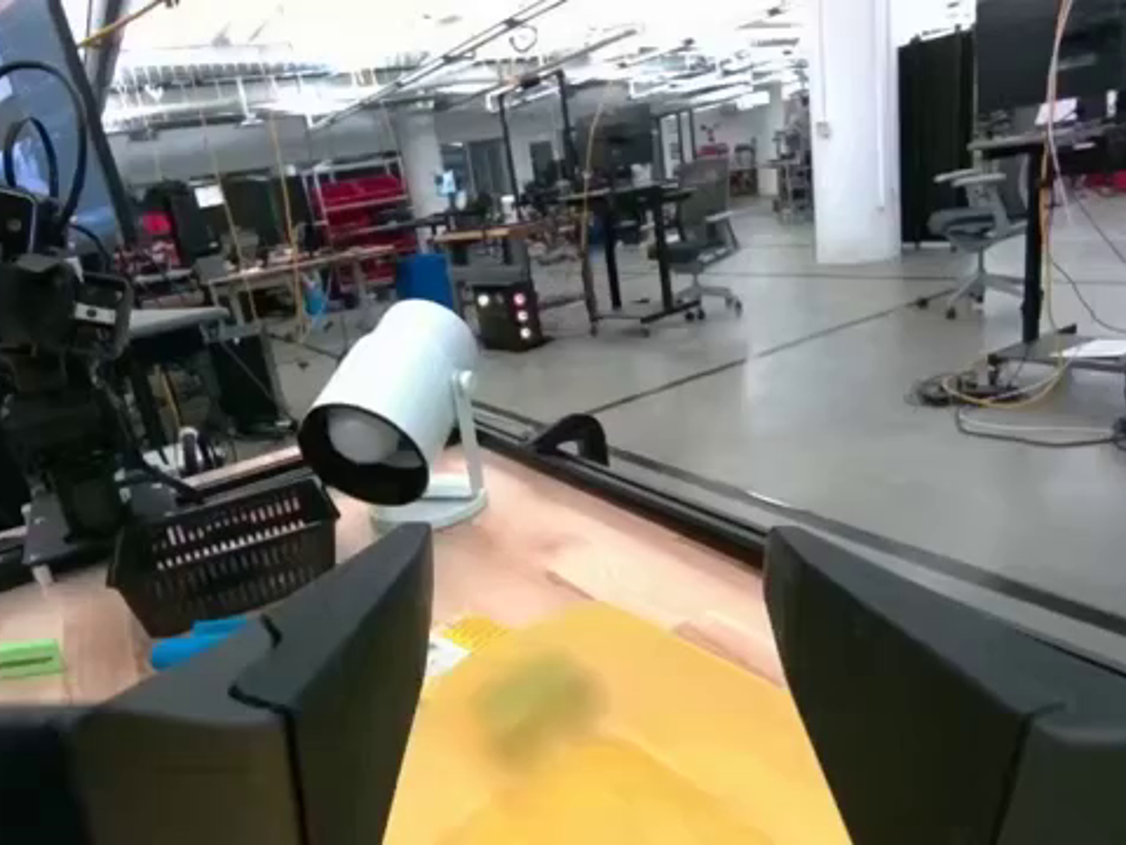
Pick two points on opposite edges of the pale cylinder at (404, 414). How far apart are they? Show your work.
True span ≈ 13.5 cm
Endpoints: (304, 420), (473, 411)
Apparent span = sqrt((473 - 304)^2 + (420 - 411)^2) = 169 px
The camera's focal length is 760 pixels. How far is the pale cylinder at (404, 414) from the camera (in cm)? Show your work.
Distance = focal length * true span / apparent span = 760 * 13.5 / 169 = 60.7 cm
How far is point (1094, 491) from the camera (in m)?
2.256
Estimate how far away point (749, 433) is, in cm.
312.0
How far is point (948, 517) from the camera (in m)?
2.225
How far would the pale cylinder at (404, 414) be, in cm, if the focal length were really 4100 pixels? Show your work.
Distance = focal length * true span / apparent span = 4100 * 13.5 / 169 = 327.5 cm
